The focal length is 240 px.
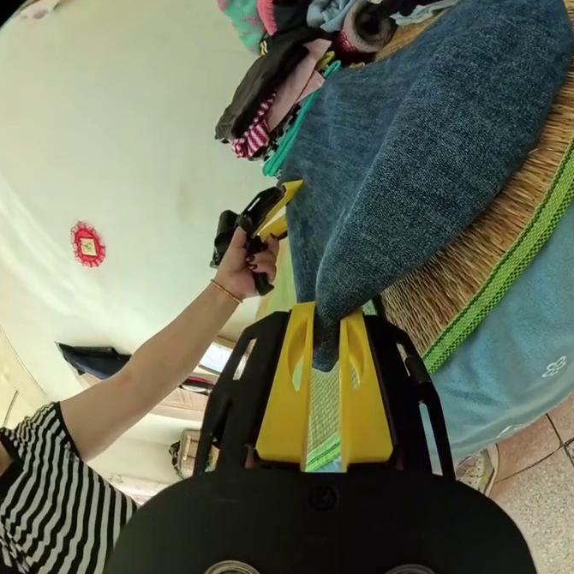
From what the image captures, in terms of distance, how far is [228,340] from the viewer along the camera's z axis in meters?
1.656

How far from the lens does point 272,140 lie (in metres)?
0.509

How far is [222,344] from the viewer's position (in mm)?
1629

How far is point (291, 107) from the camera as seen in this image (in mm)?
447

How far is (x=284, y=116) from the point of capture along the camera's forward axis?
462 millimetres
